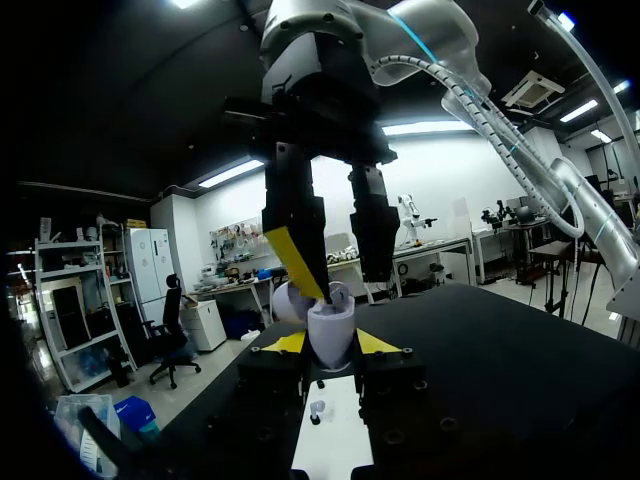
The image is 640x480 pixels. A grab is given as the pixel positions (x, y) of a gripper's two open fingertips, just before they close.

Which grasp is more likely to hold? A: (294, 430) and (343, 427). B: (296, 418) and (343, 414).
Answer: B

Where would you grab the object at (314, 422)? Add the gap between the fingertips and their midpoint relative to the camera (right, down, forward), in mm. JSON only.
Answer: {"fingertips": [[302, 421], [336, 410]], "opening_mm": 45, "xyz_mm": [-19, 204, 202]}

